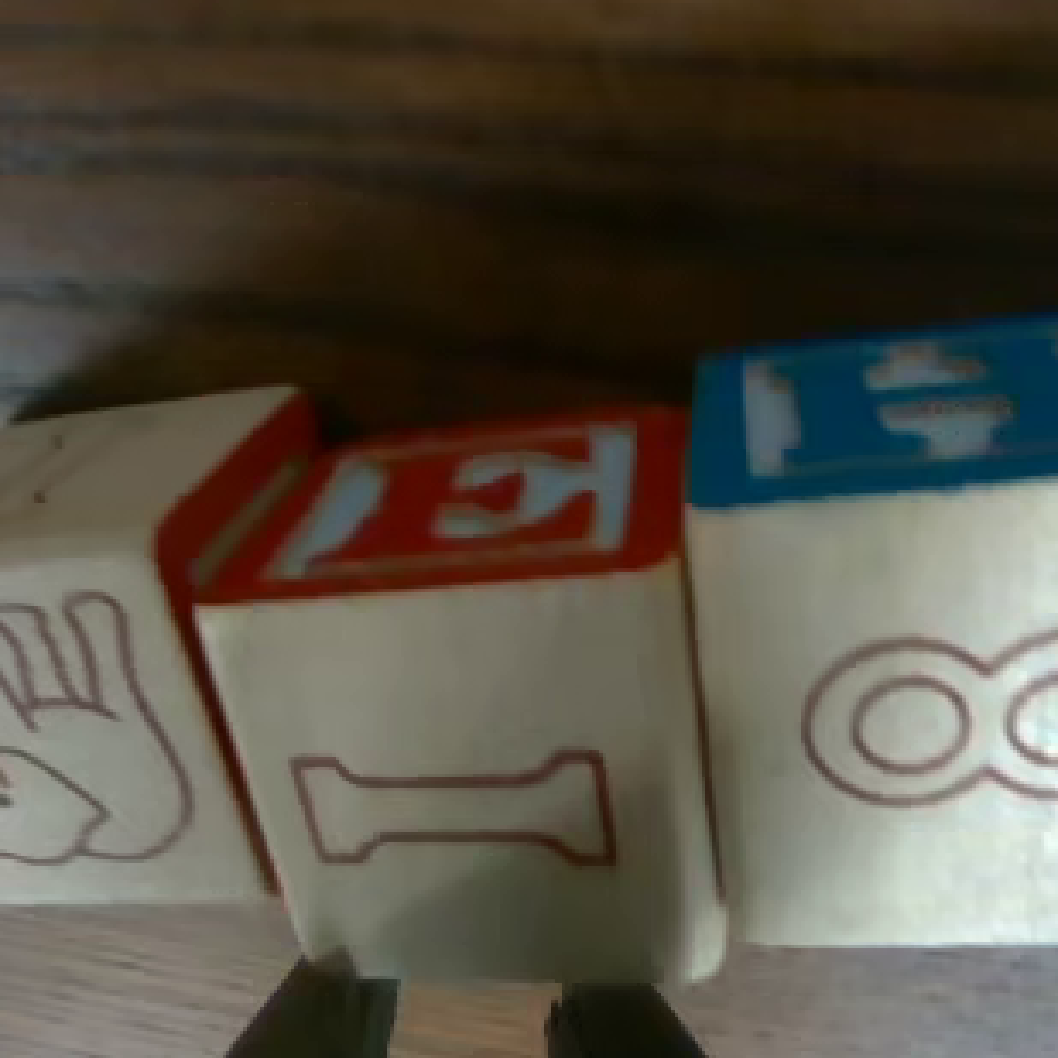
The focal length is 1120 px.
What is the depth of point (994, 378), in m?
0.07
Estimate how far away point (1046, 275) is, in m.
0.08
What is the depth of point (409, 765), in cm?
6.7
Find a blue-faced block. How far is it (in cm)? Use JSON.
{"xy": [1001, 518], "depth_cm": 5.5}
